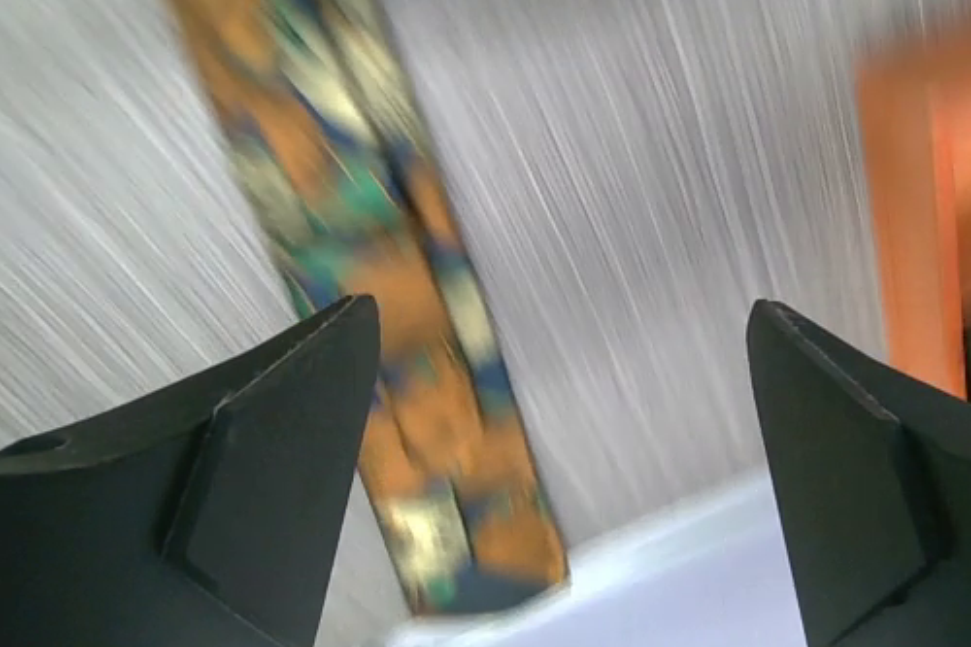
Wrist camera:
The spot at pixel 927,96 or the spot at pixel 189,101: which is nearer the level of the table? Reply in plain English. The one that's lower is the spot at pixel 189,101.
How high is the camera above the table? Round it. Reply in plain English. The camera is 25 cm above the table.
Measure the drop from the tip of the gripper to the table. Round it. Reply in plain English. To bring its tips level with the table, the hand must descend 13 cm.
